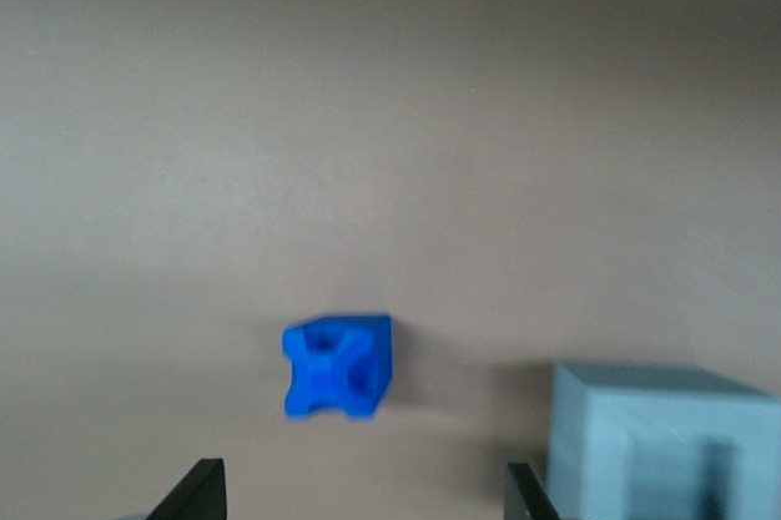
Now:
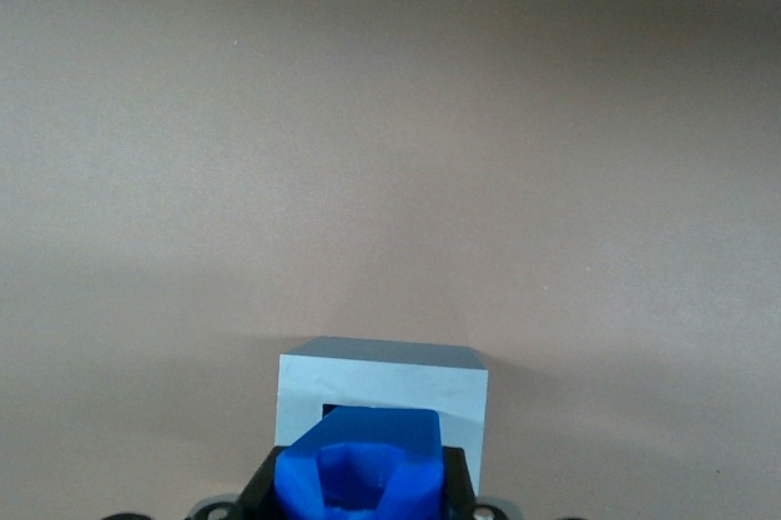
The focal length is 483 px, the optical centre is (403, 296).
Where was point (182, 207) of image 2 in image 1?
[428, 248]
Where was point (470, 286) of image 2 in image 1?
[704, 317]
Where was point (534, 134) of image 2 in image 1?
[767, 172]
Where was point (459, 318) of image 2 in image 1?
[693, 348]
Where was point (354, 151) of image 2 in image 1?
[592, 193]
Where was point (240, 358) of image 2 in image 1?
[481, 388]
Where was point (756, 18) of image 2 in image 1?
out of view
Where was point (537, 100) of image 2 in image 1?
[770, 140]
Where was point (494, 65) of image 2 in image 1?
[727, 108]
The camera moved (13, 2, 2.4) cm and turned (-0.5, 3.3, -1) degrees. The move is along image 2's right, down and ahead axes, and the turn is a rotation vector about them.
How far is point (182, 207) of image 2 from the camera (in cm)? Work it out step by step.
In image 1: (428, 248)
Lens distortion: small
With the camera's turn undone = (428, 248) rotated by (0.5, -3.3, 1) degrees = (401, 244)
Parallax in x = 401 - 182 = 219 px
Pixels from centre = 401 - 403 = -2 px
Depth = (focal length × move right - pixels from centre × move ahead) / parallax = (483 × 13 - (-2) × 2.4) / 219 = (6279 - (-4.8)) / 219 = 6283.8 / 219 = 28.7 cm
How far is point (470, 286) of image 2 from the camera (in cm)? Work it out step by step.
In image 1: (704, 317)
Lens distortion: small
With the camera's turn undone = (704, 317) rotated by (0.5, -3.3, 1) degrees = (666, 317)
Parallax in x = 666 - 470 = 196 px
Pixels from centre = 666 - 403 = 263 px
Depth = (focal length × move right - pixels from centre × move ahead) / parallax = (483 × 13 - 263 × 2.4) / 196 = (6279 - 631.2) / 196 = 5647.8 / 196 = 28.8 cm
